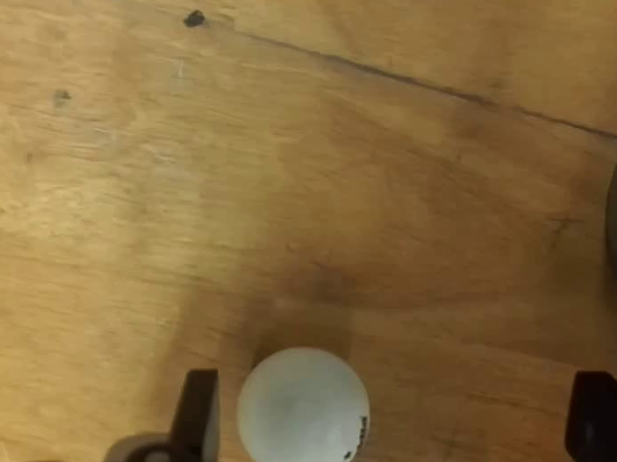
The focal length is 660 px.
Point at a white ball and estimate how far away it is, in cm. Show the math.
Pixel: (303, 400)
Endpoints: (238, 414), (368, 414)
Apparent size = 368 - 238 = 130 px
Physical size ≈ 3.8 cm
Depth = focal length * physical size / apparent size = 660 * 3.8 / 130 = 19.3 cm
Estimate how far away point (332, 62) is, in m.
0.20
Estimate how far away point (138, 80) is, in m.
0.20
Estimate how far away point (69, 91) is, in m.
0.20
